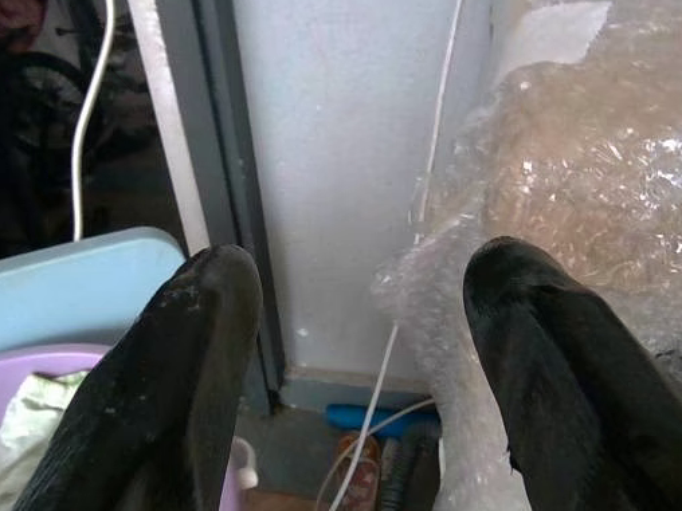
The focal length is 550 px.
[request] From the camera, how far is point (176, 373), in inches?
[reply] approximately 2.5 inches
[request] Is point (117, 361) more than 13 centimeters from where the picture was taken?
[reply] no
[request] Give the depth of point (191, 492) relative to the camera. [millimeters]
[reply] approximately 64 millimeters
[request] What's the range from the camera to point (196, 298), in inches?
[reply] approximately 3.0 inches
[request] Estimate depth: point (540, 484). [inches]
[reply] approximately 3.0 inches
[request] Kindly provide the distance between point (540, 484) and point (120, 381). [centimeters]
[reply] approximately 5.8 centimeters
